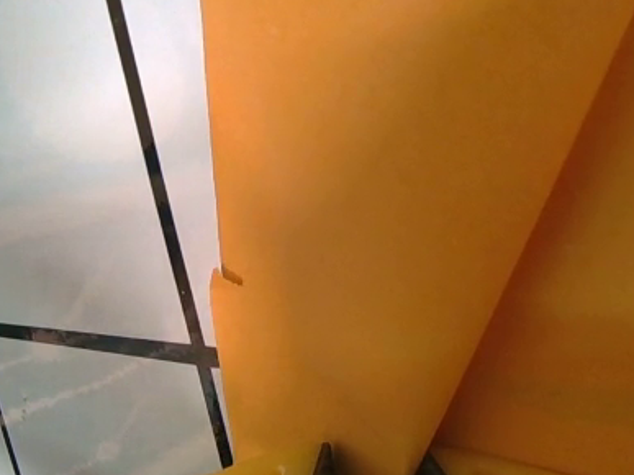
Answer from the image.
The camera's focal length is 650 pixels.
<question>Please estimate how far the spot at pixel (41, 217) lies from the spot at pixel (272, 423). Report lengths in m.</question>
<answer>~0.071 m</answer>
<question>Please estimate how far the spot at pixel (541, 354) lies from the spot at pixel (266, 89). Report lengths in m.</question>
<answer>~0.048 m</answer>
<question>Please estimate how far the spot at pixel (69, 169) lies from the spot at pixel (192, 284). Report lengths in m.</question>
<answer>~0.037 m</answer>
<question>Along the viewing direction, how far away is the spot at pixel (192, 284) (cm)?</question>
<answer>~11.2 cm</answer>
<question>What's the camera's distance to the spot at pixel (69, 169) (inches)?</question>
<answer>~5.0 in</answer>
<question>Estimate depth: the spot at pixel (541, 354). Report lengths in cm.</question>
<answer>~7.2 cm</answer>
